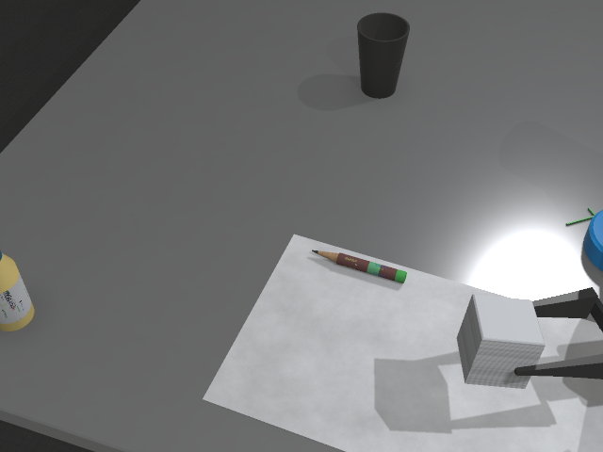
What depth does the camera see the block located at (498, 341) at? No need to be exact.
63 cm
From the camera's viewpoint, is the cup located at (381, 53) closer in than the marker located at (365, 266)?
No
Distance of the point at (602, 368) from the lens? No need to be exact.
65 cm
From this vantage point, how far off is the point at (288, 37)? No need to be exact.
130 cm
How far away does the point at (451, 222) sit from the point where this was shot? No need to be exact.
100 cm
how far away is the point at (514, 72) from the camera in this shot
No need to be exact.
123 cm
